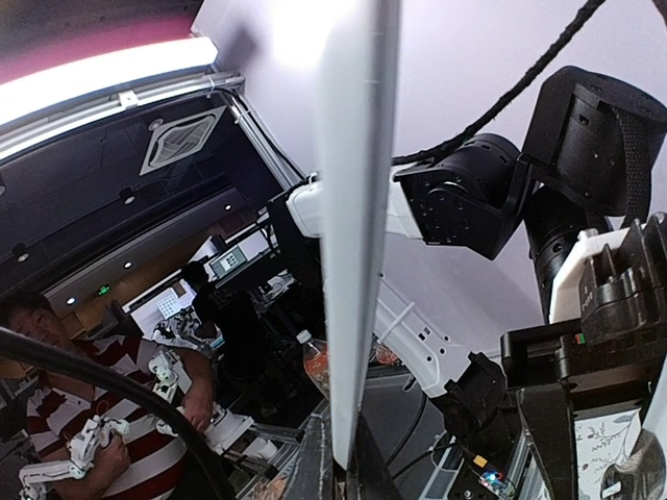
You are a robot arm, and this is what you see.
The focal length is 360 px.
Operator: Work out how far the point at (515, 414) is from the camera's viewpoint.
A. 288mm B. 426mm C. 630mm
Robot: B.
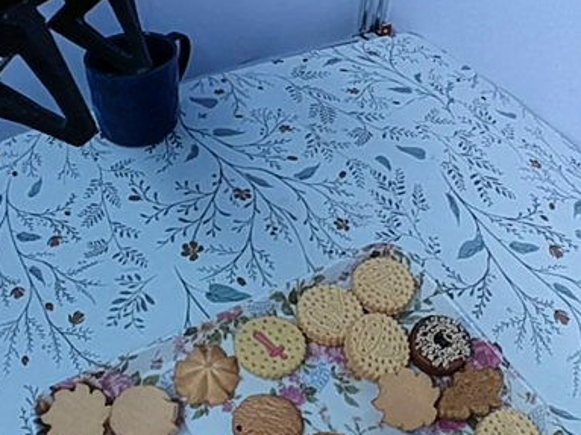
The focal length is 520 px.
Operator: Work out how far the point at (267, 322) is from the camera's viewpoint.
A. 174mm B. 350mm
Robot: B.
